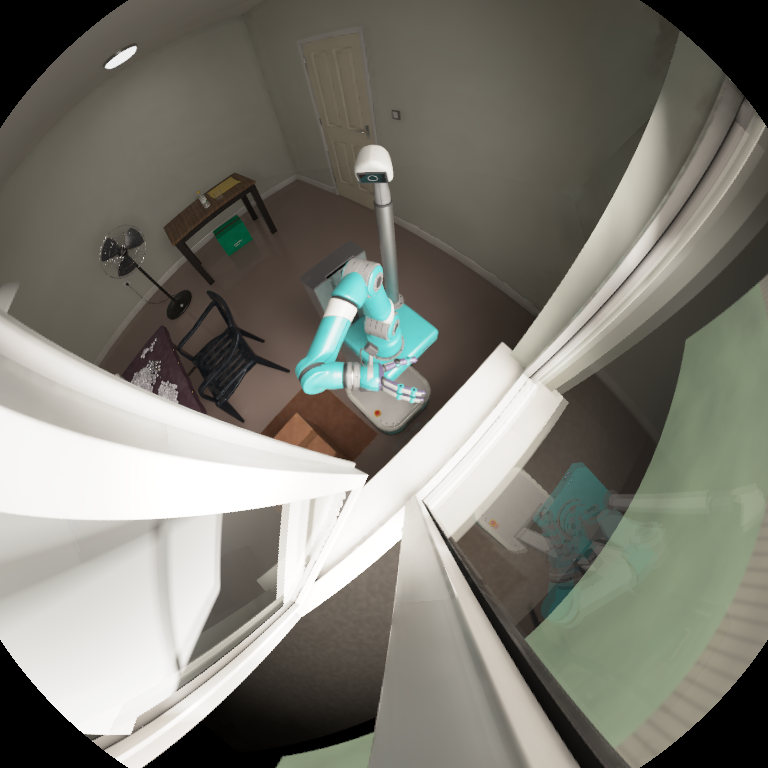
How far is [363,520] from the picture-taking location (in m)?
0.892

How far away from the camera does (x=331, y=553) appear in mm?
858

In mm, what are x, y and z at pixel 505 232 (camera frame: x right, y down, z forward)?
(900, -1122, 1715)

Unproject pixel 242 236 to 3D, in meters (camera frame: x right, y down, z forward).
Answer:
(-1.643, -1.712, 2.627)

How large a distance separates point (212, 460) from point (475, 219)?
229.7 cm

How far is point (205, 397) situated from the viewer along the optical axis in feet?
4.961

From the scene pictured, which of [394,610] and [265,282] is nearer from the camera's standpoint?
[394,610]

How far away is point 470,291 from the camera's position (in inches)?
88.15

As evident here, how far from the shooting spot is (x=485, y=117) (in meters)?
1.037

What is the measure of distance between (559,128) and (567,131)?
1.84 inches

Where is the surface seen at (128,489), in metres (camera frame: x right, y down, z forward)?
(-0.132, 0.055, 0.093)

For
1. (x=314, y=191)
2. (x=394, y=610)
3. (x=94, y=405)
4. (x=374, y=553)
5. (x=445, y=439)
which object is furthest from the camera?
(x=314, y=191)

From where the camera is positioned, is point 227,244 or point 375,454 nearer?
point 375,454

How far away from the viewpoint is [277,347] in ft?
7.279

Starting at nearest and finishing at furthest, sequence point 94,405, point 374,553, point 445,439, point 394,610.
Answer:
point 94,405 < point 394,610 < point 374,553 < point 445,439

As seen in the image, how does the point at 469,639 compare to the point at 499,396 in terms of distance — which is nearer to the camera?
the point at 469,639

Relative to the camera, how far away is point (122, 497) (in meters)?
0.090

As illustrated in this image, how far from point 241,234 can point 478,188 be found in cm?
255.8

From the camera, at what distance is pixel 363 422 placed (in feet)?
6.397

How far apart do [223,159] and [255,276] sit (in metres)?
1.752

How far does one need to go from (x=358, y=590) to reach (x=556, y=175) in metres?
2.932

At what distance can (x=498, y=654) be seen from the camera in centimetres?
6.5

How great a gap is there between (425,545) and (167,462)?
234 millimetres
